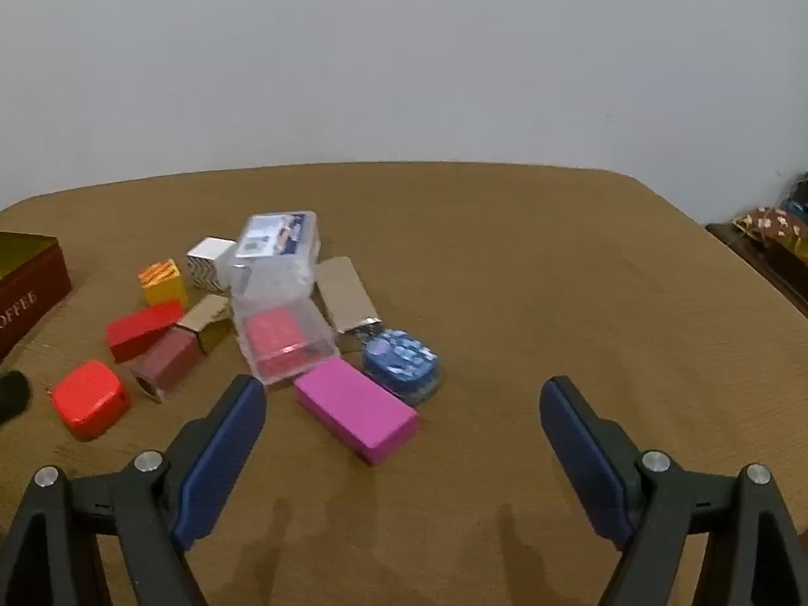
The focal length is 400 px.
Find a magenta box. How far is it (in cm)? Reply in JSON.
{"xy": [356, 411], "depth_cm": 18.4}
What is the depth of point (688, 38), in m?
0.504
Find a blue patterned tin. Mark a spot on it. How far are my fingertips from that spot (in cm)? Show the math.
Where the fingertips would meet: pixel (405, 370), depth ≈ 12.9 cm
Blue patterned tin: pixel (401, 356), depth ≈ 21.3 cm
Ahead = object depth - fingertip depth = 21.3 - 12.9 = 8.4 cm
Right of the fingertips ≈ -0.2 cm
Down from the fingertips ≈ 1.6 cm
Total distance = √(ahead² + right² + down²) = √(8.4² + (-0.2)² + 1.6²) = 8.6 cm
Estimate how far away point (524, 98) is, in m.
0.567
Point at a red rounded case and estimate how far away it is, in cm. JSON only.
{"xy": [90, 398], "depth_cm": 16.6}
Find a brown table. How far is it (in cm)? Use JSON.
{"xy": [604, 304], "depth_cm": 28.1}
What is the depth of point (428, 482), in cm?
16.3
